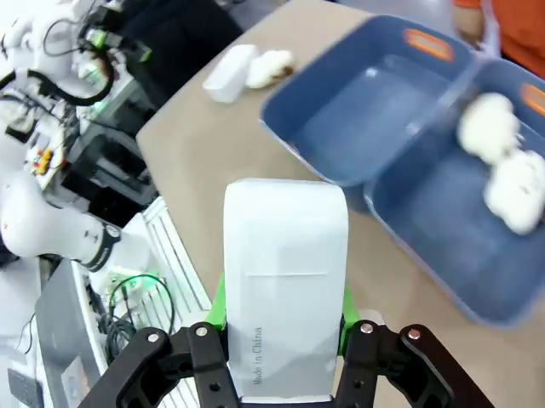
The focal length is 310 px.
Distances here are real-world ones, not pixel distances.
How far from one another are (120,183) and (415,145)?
1.847 m

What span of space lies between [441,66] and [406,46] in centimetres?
6.9

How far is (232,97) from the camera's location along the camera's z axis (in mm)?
598

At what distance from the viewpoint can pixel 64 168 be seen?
5.533 feet

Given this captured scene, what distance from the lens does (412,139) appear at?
0.294 metres

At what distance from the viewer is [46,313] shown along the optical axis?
2.639 ft

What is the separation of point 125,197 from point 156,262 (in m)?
1.400

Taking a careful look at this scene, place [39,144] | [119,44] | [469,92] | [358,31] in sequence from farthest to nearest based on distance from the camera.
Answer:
[39,144] → [119,44] → [358,31] → [469,92]

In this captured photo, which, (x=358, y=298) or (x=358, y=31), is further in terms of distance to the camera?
(x=358, y=31)

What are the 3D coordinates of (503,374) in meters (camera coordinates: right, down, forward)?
(0.246, 0.177, 0.228)

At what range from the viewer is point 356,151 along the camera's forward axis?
420mm

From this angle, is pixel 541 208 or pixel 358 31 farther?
pixel 358 31

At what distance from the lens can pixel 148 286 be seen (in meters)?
0.697

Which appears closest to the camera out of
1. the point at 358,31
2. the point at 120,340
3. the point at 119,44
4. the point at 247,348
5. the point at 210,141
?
the point at 247,348

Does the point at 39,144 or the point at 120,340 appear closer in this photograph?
the point at 120,340

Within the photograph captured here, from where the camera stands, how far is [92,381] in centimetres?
58.6

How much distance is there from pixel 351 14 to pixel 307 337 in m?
0.688

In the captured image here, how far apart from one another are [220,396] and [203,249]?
424mm

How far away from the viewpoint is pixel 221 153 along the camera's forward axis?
1.838 ft

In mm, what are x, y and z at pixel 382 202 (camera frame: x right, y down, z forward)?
(120, -7, 326)

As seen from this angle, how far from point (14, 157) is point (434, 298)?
384.1cm

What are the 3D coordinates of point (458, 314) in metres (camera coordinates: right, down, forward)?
(0.203, 0.116, 0.283)

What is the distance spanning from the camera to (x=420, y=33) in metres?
0.370
